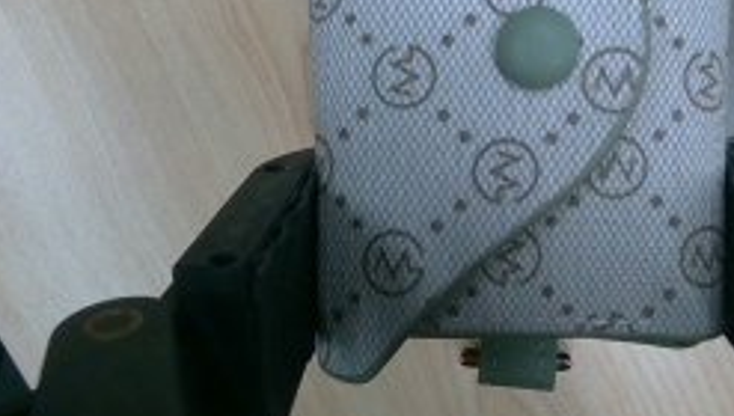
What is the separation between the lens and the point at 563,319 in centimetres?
8.5

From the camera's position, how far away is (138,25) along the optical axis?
0.21 metres

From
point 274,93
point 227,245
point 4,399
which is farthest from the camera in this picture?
point 4,399

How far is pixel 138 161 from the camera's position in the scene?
221mm

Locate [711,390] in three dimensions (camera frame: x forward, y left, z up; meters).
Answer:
(0.224, -0.125, -0.067)

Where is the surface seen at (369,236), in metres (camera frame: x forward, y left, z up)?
(0.088, -0.001, -0.004)

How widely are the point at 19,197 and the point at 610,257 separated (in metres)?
0.20

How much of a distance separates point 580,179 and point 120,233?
0.18 metres

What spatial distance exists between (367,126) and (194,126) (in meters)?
0.14

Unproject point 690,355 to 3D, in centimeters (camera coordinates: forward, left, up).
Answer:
(22.2, -11.6, -5.3)

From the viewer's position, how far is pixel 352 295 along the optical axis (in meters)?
0.09

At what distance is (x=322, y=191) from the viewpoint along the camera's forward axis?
3.52 inches

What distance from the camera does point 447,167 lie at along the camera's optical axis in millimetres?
83

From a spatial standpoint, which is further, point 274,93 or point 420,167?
point 274,93

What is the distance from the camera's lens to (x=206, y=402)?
76mm

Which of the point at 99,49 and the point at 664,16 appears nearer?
the point at 664,16

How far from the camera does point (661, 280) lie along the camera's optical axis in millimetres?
82

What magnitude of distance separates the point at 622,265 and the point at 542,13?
35 mm

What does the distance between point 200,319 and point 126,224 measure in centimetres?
16.5

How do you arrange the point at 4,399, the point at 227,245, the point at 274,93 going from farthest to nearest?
the point at 4,399
the point at 274,93
the point at 227,245

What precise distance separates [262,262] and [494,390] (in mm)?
175

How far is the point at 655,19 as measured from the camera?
0.08 metres

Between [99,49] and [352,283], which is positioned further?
[99,49]
